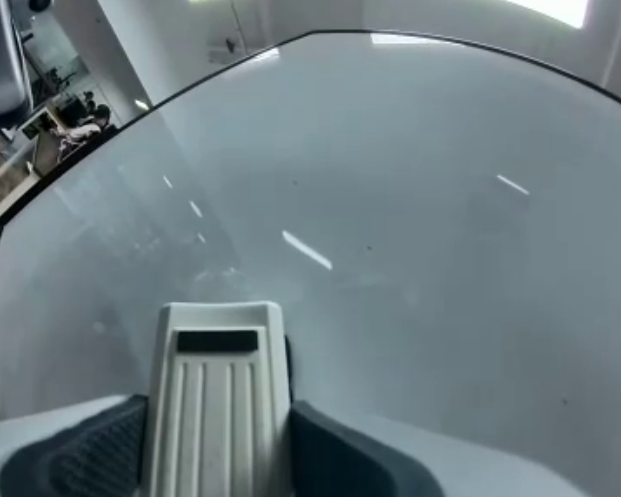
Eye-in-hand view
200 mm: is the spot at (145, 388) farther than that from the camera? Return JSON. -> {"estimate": false}
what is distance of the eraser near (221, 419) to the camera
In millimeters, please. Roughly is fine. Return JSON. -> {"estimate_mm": 75}
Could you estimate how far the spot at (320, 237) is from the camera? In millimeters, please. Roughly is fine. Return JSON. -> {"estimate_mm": 169}
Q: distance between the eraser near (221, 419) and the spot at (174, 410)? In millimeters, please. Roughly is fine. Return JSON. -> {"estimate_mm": 17}
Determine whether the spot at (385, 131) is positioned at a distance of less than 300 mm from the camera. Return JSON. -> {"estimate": true}
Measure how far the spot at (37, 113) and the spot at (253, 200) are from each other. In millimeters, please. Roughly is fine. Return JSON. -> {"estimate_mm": 5160}
